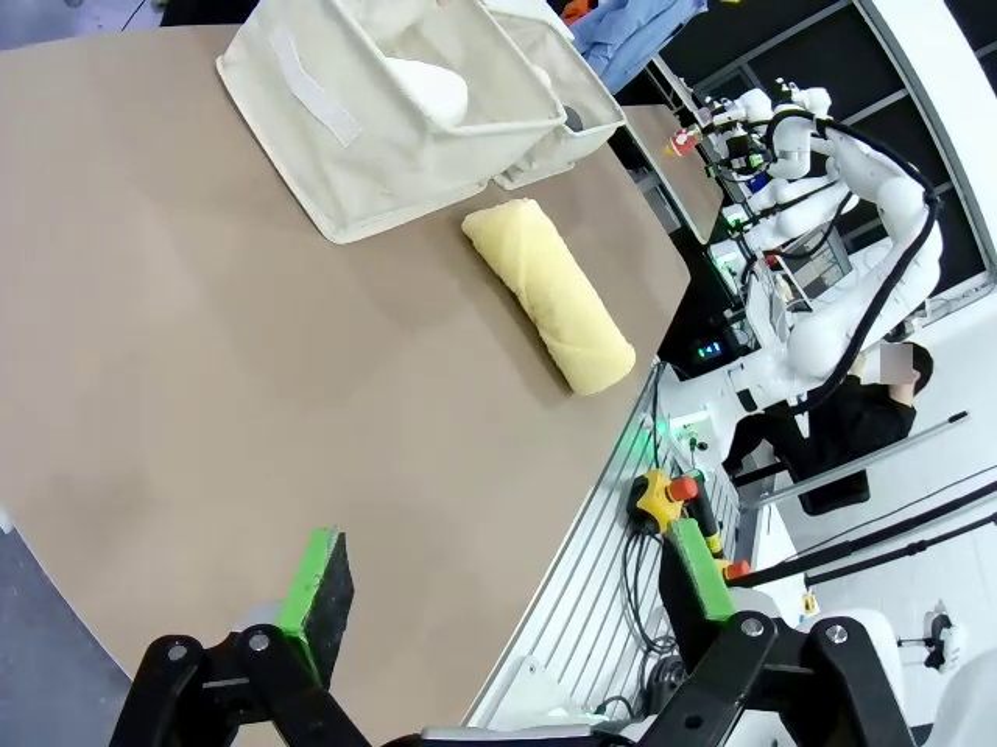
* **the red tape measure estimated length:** Can't see any red tape measure.
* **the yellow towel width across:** 7.0 cm.
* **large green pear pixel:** Large green pear not visible.
